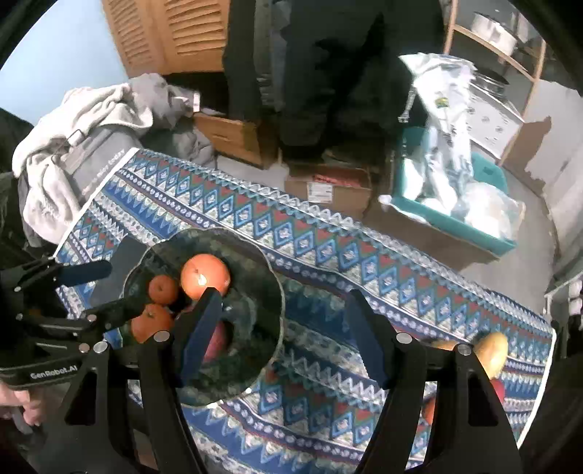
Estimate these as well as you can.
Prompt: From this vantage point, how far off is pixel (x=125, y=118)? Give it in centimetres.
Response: 40.6

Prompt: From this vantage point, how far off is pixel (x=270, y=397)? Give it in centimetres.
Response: 21.1

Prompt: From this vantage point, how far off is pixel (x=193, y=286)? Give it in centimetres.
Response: 26.8

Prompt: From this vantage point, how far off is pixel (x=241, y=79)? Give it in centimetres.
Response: 45.6

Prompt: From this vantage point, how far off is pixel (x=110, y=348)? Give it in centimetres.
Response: 6.0

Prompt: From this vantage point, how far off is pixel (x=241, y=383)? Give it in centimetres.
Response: 23.9

